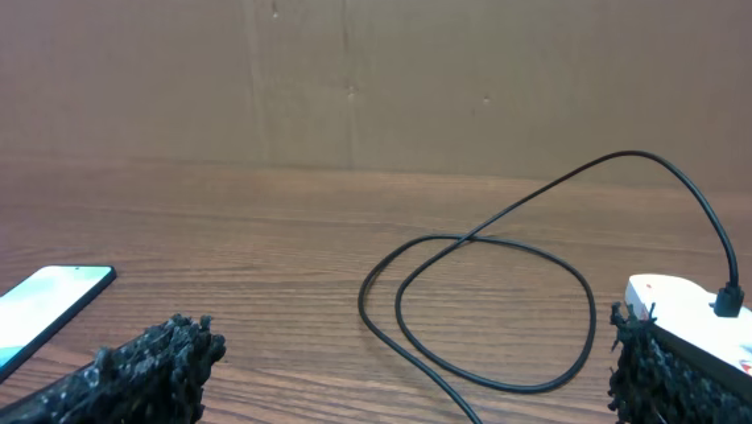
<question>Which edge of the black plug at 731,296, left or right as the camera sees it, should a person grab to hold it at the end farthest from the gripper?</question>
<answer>right</answer>
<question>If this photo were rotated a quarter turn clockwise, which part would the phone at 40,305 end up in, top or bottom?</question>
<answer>top</answer>
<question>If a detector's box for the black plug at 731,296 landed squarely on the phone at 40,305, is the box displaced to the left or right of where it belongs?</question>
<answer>left</answer>
